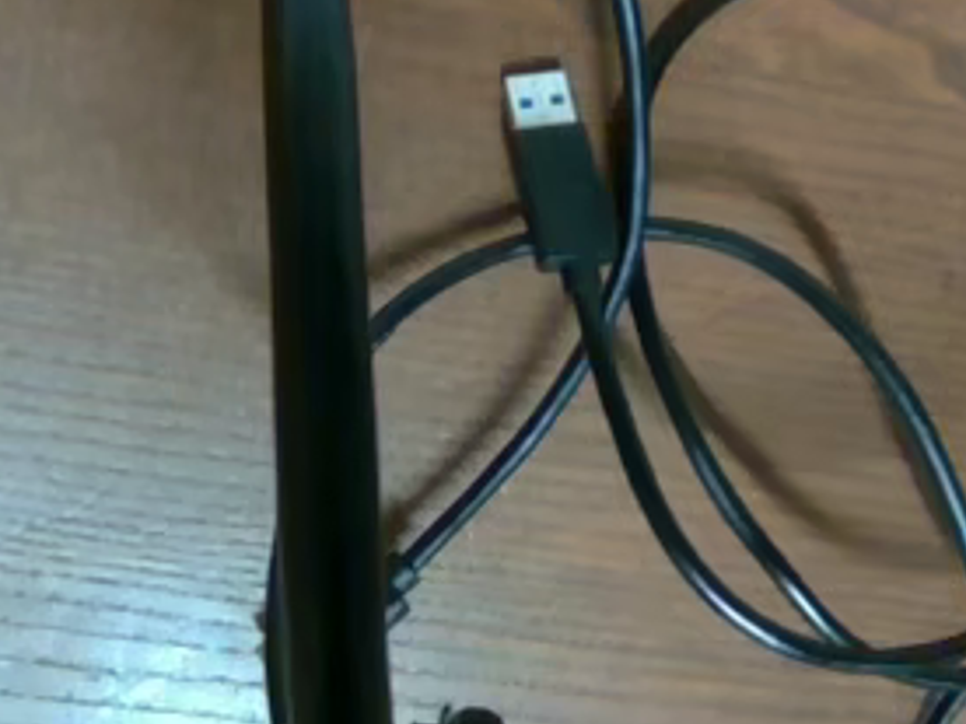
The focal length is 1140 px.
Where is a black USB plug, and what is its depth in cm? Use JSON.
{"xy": [554, 169], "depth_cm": 22.1}
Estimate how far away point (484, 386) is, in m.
0.230
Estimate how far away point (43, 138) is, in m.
0.205
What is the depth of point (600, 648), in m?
0.246
